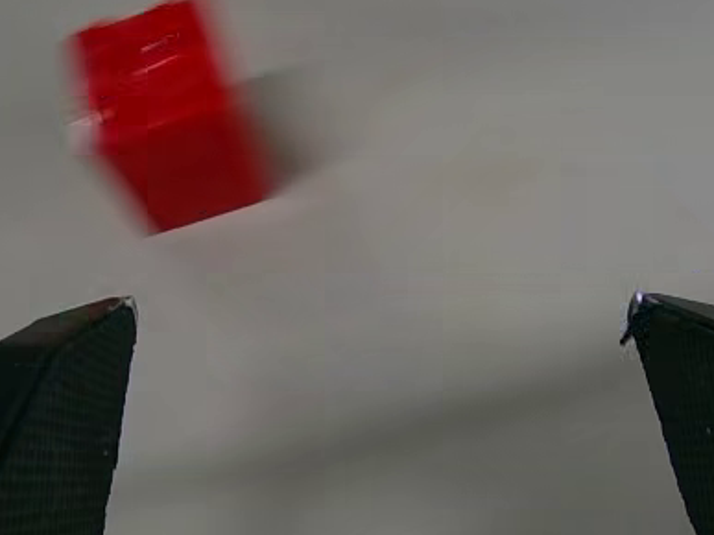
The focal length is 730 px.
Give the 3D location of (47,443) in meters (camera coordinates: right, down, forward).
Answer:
(-0.029, 0.017, 0.068)

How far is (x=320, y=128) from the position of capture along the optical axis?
16.3cm

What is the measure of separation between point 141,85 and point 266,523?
8.0 cm

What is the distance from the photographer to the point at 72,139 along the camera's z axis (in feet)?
0.536

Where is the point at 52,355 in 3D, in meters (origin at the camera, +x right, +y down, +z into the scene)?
(-0.030, 0.009, 0.072)

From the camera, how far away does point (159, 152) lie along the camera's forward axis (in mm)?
136

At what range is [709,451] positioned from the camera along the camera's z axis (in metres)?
0.085

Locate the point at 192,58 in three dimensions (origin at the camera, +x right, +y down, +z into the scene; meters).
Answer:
(-0.031, -0.039, 0.134)

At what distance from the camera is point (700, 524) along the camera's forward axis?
87 millimetres

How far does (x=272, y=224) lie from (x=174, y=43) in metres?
0.041

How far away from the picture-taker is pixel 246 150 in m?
0.143

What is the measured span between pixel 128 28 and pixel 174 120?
0.86 inches

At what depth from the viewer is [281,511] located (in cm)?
10.7

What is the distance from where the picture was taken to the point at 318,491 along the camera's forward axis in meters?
0.111

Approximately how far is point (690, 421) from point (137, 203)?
4.20 inches

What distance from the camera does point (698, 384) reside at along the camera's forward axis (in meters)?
0.086
